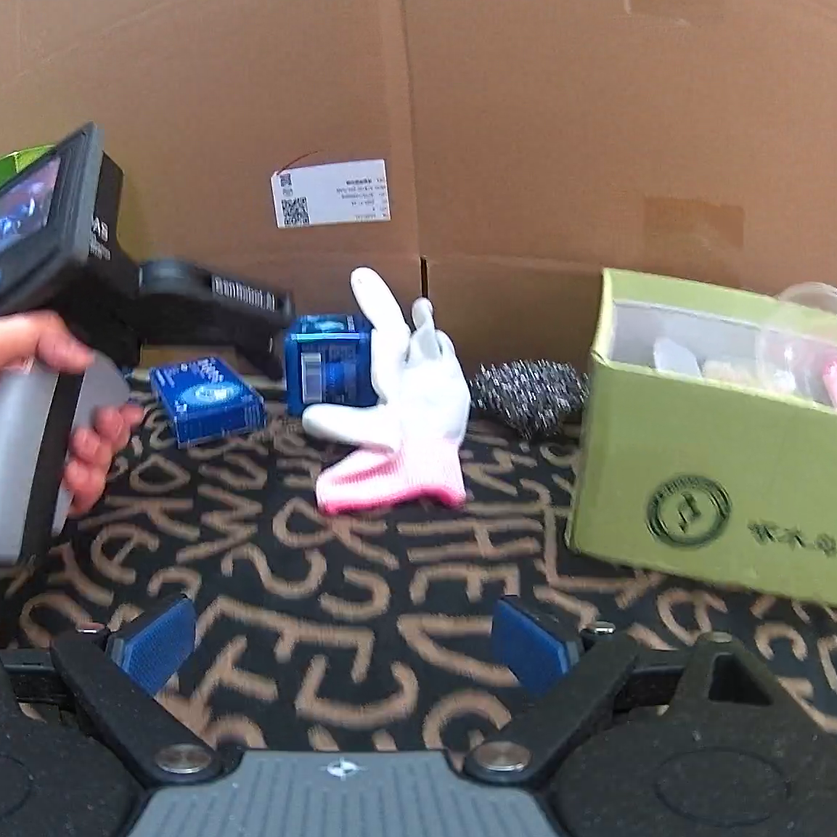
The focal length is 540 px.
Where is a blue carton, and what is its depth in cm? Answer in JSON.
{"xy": [209, 402], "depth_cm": 32.7}
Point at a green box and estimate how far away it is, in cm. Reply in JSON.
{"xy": [729, 484], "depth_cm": 16.1}
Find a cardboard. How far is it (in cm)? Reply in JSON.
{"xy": [556, 130], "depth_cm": 25.6}
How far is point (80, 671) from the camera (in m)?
0.074
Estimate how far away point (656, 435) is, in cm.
16.7
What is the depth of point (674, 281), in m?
0.263
